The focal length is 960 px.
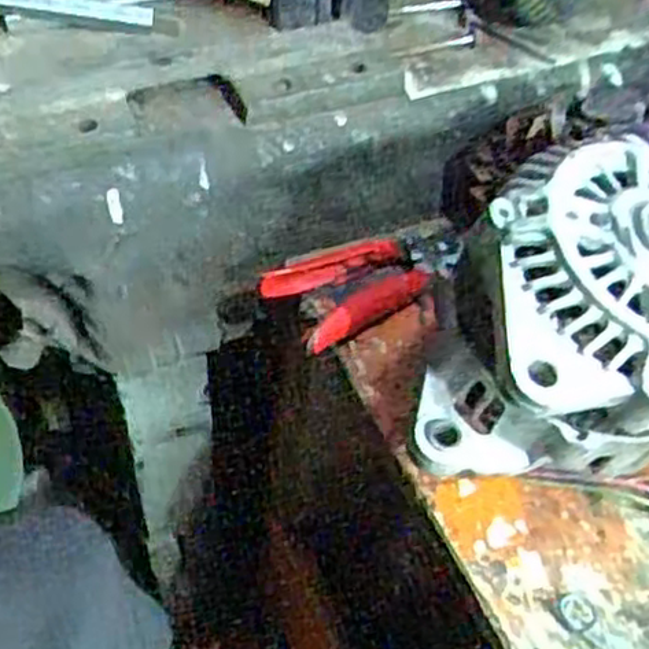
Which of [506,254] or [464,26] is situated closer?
[506,254]

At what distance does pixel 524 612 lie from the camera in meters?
0.440

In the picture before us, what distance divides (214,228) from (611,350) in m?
0.235

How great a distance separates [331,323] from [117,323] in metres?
0.130

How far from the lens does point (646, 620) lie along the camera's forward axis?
44.4 centimetres

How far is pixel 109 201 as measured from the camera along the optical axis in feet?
1.658

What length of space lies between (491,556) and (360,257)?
0.194 metres

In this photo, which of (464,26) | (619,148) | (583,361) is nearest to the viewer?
(583,361)

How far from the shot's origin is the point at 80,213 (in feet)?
1.652

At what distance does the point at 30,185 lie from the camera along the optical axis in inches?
19.24

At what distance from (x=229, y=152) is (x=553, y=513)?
0.836 feet

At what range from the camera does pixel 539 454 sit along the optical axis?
17.22 inches

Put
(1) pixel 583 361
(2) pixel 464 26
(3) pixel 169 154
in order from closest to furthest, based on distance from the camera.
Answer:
(1) pixel 583 361, (3) pixel 169 154, (2) pixel 464 26

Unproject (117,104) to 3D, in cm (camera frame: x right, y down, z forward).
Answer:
(-10.9, -11.5, 50.5)

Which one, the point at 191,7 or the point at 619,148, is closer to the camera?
the point at 619,148

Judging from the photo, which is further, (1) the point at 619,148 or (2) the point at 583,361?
(1) the point at 619,148

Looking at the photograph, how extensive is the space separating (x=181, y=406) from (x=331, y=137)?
0.218 metres

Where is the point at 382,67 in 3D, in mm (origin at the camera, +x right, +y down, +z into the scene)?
(32, -144, 550)

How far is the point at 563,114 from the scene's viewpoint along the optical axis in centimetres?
52.4

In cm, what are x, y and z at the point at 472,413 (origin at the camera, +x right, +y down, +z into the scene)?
(6.9, 4.2, 45.1)

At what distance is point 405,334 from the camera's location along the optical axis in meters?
0.548

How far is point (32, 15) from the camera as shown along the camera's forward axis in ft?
1.664

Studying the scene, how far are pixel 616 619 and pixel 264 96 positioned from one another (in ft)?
1.063
